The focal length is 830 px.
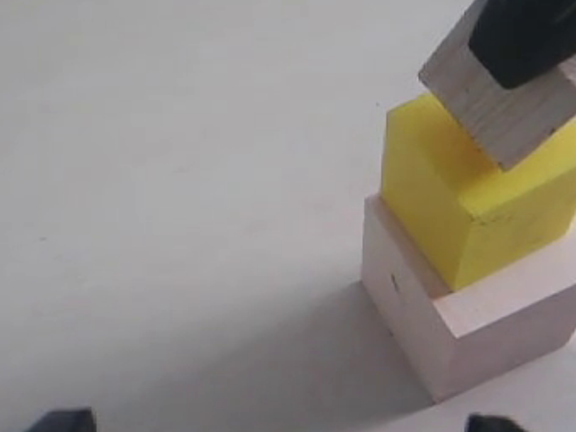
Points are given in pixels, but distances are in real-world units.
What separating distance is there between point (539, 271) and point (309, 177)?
0.171 meters

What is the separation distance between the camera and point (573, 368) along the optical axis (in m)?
0.421

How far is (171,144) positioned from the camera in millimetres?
515

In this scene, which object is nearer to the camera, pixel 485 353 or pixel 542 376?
pixel 485 353

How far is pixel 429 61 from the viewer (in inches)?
11.62

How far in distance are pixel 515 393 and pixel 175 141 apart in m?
0.249

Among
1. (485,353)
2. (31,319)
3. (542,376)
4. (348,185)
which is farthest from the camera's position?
(348,185)

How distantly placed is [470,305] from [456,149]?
0.240 ft

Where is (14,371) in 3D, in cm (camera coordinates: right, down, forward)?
(-14.3, 8.2, 43.3)

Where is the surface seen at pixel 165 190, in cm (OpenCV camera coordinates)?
(-7.3, -1.5, 49.6)

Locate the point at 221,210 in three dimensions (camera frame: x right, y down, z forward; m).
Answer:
(-0.039, -0.003, 0.485)

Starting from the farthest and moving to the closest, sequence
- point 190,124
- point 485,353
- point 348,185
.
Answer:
1. point 190,124
2. point 348,185
3. point 485,353

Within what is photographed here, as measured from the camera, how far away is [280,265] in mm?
463

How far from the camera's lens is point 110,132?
0.523 metres

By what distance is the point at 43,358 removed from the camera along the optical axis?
1.430 feet

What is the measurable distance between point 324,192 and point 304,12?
0.151 metres

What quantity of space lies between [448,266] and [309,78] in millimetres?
227

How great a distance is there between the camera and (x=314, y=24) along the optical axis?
56.9cm

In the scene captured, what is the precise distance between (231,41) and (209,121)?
0.070 metres

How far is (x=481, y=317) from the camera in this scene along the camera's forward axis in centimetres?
35.3

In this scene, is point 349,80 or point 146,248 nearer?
point 146,248

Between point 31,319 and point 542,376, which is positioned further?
point 31,319

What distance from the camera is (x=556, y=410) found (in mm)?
408
